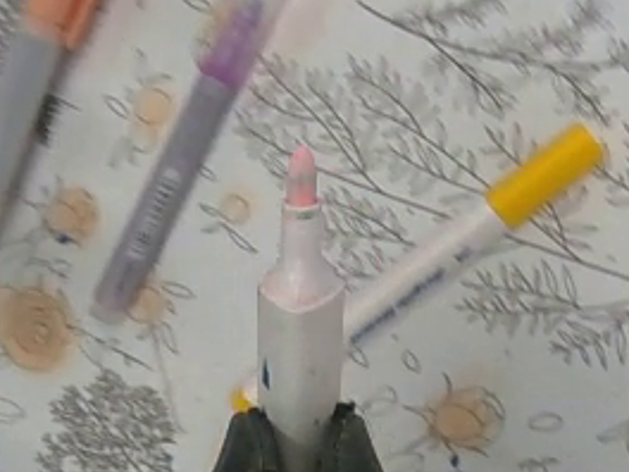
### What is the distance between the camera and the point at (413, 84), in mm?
Around 263 mm.

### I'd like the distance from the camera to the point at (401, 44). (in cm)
Depth: 26.5 cm.

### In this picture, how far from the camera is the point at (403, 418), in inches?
10.1 in.

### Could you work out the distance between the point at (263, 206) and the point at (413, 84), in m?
The distance is about 0.055 m.

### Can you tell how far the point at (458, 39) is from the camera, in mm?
I'd estimate 259 mm.

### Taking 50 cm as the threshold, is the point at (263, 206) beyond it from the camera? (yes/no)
No.

